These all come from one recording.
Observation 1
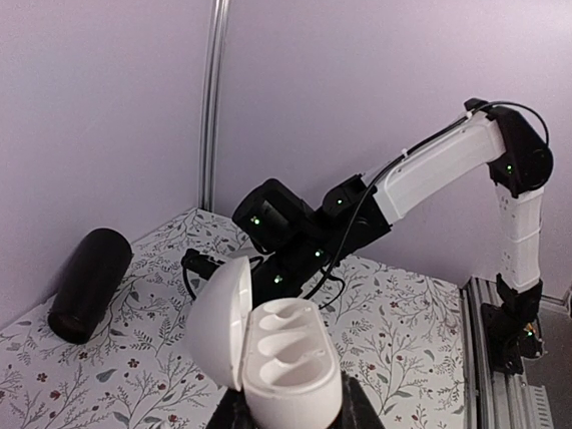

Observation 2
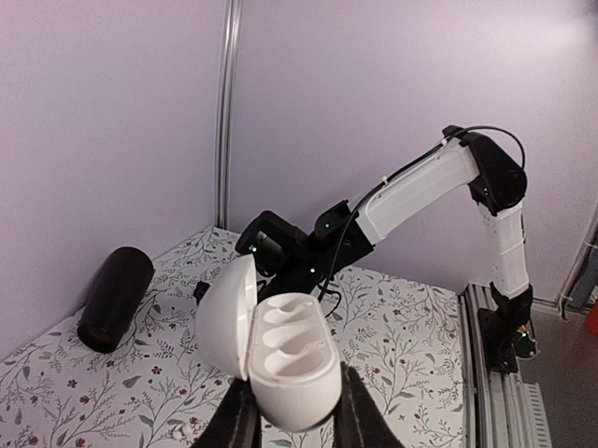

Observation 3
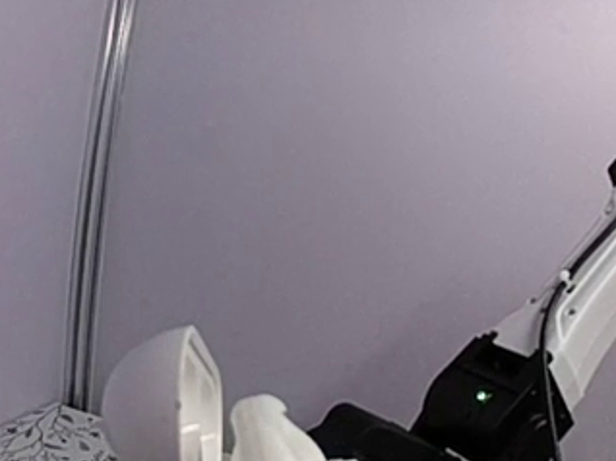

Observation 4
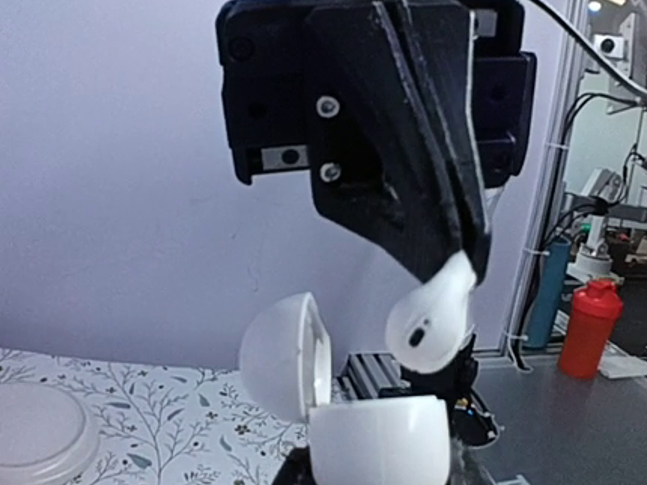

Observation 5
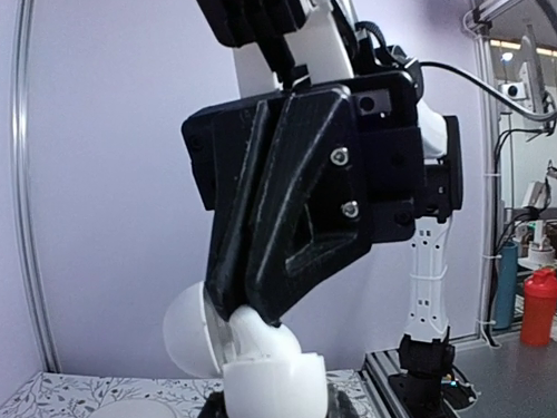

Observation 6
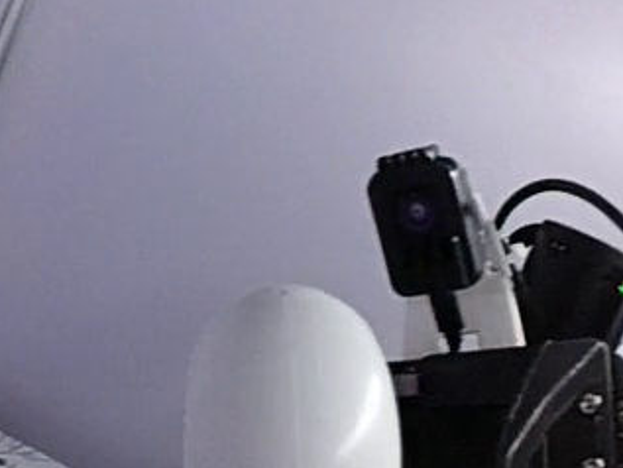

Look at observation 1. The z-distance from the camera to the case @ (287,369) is 75 mm.
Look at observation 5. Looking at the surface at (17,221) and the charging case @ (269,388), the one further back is the surface at (17,221).
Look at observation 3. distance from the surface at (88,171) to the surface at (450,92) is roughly 509 mm
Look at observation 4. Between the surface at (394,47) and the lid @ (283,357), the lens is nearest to the lid @ (283,357).
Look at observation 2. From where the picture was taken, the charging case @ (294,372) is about 73 mm away.
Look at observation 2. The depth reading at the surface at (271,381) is 69 mm.
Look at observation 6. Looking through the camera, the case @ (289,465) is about 65 mm away.
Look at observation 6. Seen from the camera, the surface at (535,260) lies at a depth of 307 mm.
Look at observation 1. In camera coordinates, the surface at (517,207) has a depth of 389 mm.
